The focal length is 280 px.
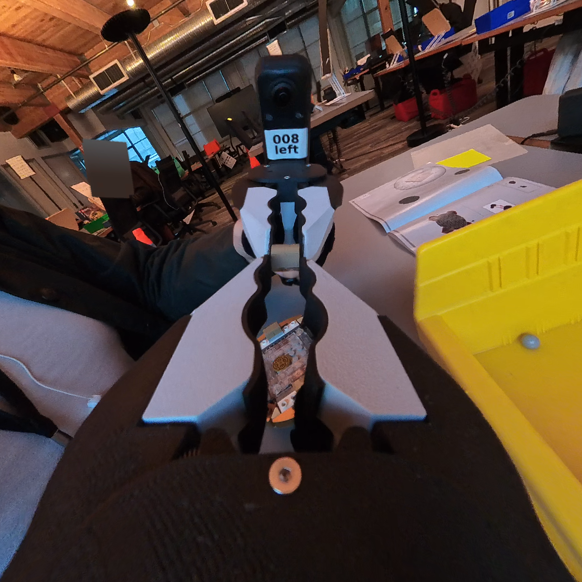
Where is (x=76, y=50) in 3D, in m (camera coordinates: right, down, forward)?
(-3.789, -4.247, 4.748)

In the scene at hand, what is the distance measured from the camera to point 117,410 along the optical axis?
0.066 m

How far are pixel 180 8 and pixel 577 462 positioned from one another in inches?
280.95

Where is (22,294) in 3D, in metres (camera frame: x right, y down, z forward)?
(-0.271, 0.003, 0.279)

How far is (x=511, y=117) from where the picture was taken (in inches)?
21.66

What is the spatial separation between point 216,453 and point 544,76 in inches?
151.03

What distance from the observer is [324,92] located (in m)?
2.140

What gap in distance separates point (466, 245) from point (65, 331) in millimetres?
380

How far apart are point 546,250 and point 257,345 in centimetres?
19.9

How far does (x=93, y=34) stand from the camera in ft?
14.886

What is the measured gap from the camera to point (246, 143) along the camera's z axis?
1808 mm

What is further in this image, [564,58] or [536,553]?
[564,58]

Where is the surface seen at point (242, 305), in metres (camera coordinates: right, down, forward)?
(-0.017, 0.005, 0.099)

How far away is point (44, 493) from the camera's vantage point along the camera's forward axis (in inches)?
2.08

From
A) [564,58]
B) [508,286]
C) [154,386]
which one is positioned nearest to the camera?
[154,386]

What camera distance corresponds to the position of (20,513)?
0.719 ft

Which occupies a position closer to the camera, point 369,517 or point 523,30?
point 369,517

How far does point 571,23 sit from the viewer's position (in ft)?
4.798

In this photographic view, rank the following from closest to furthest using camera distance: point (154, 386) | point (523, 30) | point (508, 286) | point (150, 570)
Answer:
point (150, 570) < point (154, 386) < point (508, 286) < point (523, 30)

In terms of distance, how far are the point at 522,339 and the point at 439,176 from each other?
14.71 inches

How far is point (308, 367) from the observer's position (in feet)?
0.253
